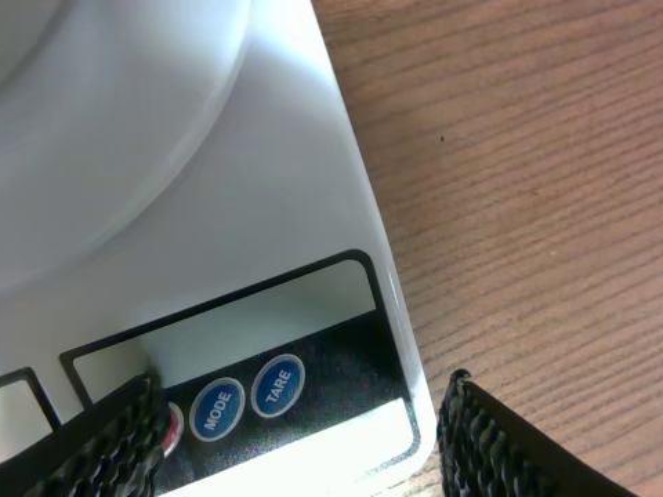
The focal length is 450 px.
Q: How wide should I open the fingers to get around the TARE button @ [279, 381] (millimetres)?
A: About 15 mm.
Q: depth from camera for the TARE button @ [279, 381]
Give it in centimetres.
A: Somewhere near 10 cm.
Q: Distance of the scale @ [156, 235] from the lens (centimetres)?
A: Close to 9 cm.
